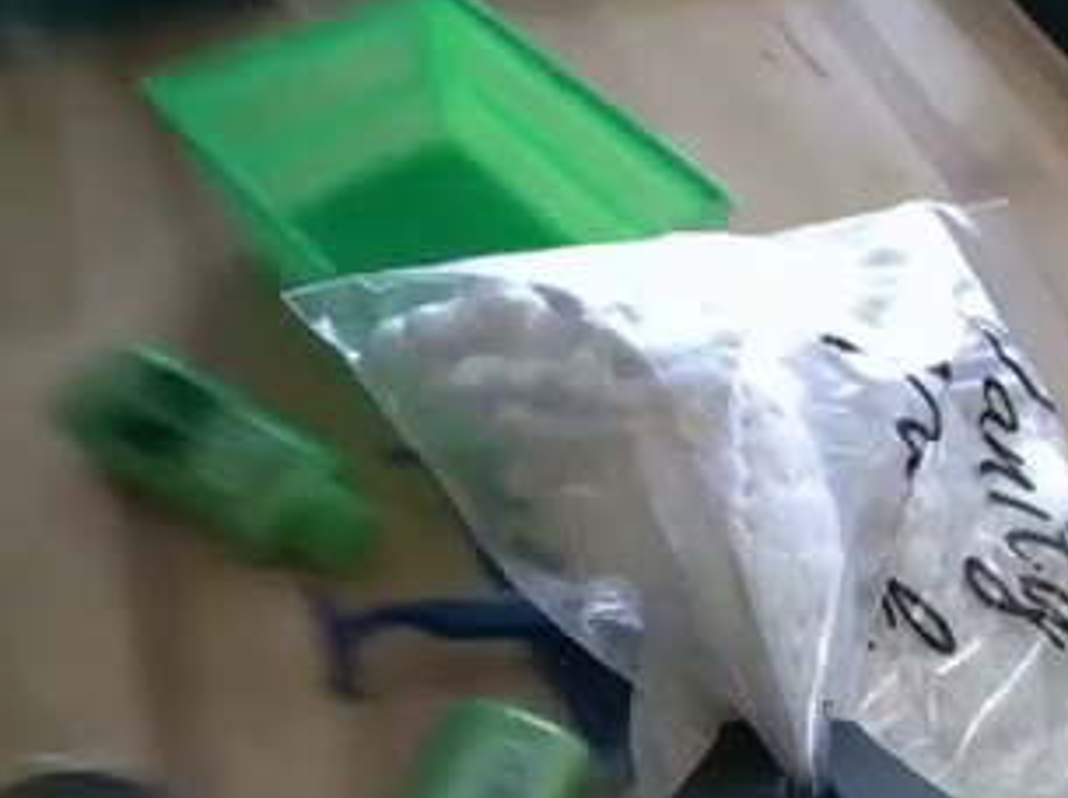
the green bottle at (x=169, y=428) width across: 36 millimetres
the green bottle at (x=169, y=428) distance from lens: 309 millimetres
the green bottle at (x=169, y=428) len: 99 millimetres
